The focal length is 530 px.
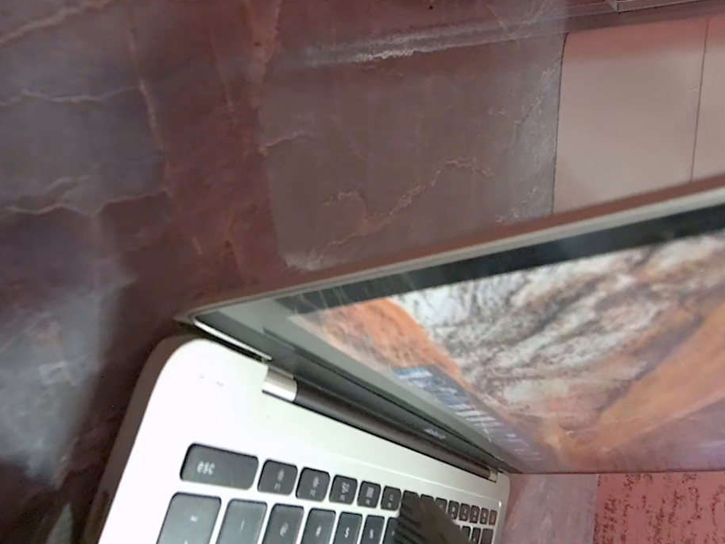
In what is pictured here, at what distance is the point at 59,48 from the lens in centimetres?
8.0

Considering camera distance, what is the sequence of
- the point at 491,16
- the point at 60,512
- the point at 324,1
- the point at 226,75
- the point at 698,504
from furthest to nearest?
the point at 698,504 → the point at 491,16 → the point at 324,1 → the point at 226,75 → the point at 60,512

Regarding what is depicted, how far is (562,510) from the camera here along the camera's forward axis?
2.033 ft

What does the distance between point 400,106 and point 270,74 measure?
0.077m

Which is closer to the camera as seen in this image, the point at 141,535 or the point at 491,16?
the point at 141,535

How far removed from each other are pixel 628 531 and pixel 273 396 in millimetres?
940

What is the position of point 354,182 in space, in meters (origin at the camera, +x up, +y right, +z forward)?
(0.027, -0.004, 0.175)

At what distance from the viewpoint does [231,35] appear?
0.383 feet

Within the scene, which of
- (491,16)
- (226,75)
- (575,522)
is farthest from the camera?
(575,522)

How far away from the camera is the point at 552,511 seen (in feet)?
1.882

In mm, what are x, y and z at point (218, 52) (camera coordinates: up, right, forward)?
(47, -32, 114)

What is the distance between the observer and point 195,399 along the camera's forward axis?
10.7 cm

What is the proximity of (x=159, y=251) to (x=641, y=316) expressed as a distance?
0.301 ft

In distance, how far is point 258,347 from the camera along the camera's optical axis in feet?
0.399

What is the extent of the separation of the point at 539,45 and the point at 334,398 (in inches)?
11.30

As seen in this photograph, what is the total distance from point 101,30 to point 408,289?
71 mm

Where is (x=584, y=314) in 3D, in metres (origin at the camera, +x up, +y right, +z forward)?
(-0.007, 0.039, 0.112)

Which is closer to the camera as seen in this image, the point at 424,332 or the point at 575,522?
the point at 424,332

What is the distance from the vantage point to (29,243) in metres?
0.080

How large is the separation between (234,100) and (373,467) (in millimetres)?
115

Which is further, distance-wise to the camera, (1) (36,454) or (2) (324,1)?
(2) (324,1)

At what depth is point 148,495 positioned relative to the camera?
0.100 meters

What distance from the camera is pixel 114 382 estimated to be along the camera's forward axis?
100 mm
